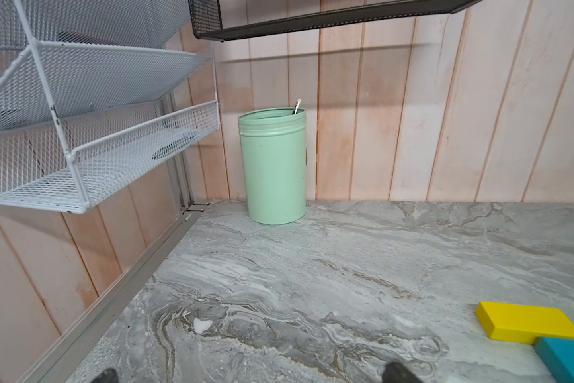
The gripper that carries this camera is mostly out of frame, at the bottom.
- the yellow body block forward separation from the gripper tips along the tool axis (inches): 4.3
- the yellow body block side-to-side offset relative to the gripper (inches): 9.0 right
